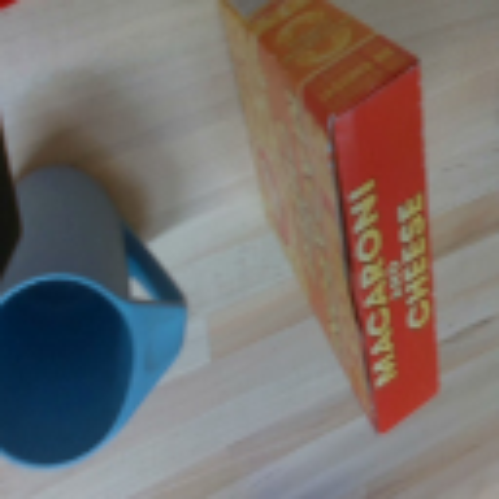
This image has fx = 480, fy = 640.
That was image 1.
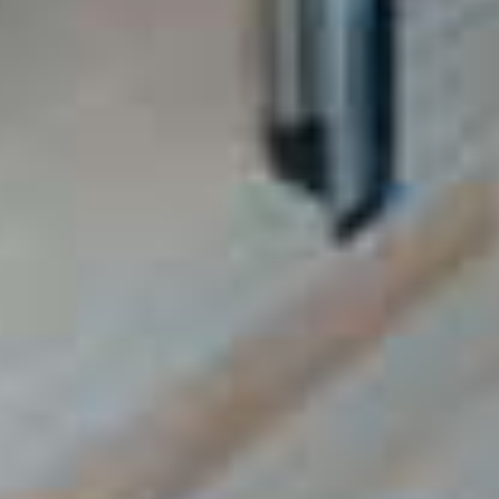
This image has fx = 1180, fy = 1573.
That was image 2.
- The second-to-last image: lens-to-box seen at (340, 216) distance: 180 millimeters.
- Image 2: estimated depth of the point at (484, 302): 514 millimeters.
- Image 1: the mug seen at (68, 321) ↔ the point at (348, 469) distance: 312 millimeters.
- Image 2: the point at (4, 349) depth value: 347 millimeters.
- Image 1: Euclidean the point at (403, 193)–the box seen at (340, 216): 25 millimeters.
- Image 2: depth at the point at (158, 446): 399 millimeters.
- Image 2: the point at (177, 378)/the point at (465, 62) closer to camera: The point at (177, 378).
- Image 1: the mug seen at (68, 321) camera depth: 284 millimeters.
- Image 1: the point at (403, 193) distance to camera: 183 millimeters.
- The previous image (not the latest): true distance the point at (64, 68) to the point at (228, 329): 177 millimeters.
